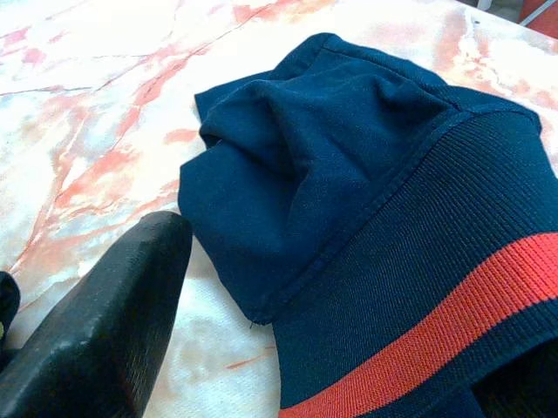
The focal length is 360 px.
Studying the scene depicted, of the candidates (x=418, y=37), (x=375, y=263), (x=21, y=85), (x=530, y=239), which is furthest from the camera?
(x=21, y=85)

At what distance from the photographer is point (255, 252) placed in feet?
0.43

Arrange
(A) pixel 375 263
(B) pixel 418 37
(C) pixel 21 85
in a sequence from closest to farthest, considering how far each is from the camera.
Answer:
(A) pixel 375 263
(B) pixel 418 37
(C) pixel 21 85

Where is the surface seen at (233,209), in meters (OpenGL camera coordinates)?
(-0.020, -0.001, -0.144)

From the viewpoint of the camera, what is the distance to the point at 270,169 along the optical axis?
14.6 centimetres

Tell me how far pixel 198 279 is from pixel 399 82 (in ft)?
0.40

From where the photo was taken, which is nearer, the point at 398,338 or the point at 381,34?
the point at 398,338

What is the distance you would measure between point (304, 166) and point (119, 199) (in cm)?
13.7

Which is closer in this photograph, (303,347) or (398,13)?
(303,347)

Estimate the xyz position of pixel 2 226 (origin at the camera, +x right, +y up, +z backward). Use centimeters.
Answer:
(-17.2, -1.2, -21.7)

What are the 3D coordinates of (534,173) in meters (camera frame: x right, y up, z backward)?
(0.054, 0.007, -0.076)

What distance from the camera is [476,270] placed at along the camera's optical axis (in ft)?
0.24

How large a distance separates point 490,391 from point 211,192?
118mm

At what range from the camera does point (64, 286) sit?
18.1 cm

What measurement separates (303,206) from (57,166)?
0.668 feet

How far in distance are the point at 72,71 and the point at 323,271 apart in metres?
0.32

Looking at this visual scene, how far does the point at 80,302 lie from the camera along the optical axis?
6.0 centimetres

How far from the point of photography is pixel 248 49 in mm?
285

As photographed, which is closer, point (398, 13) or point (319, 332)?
point (319, 332)

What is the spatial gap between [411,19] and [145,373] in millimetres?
291

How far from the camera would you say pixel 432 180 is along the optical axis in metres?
0.09

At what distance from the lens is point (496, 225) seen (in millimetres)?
72

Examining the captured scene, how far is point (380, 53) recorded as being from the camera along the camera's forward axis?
0.17 meters
